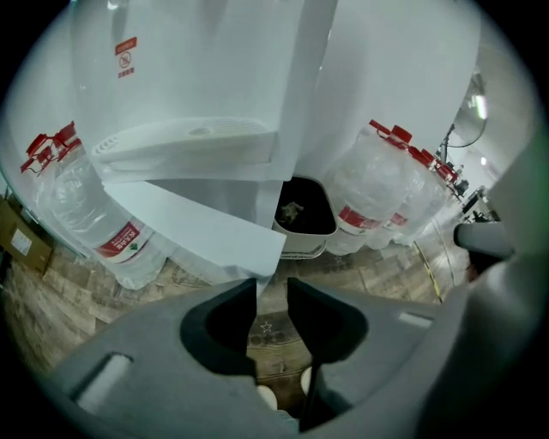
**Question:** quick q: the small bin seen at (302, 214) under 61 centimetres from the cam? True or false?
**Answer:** true

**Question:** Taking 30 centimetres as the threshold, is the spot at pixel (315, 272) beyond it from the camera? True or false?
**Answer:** true

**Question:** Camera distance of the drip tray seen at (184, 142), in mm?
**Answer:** 91 millimetres

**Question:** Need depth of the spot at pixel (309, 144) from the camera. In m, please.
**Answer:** 0.399 metres

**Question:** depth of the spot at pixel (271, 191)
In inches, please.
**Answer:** 8.5 inches

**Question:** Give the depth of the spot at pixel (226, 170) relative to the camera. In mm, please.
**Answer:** 129 millimetres

